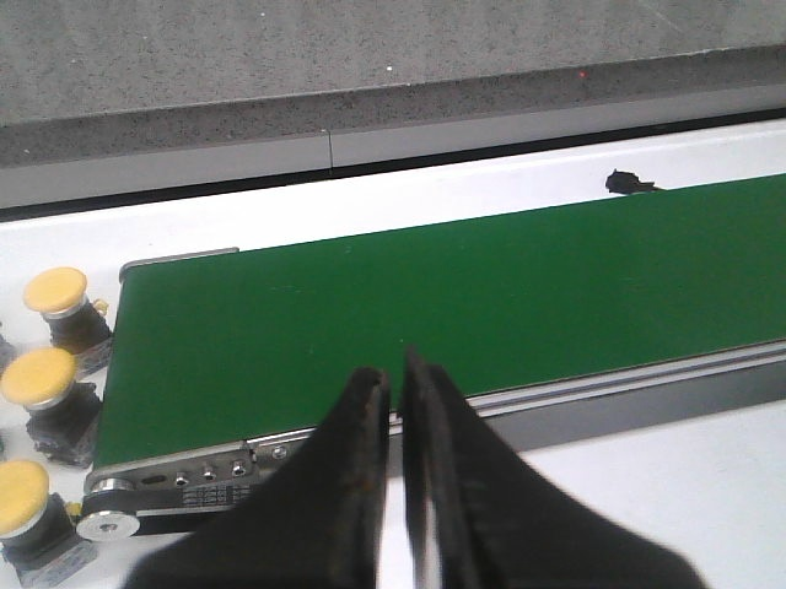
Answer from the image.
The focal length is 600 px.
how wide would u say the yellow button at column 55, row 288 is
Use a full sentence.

The real width of the yellow button at column 55, row 288 is roughly 3.7 cm.

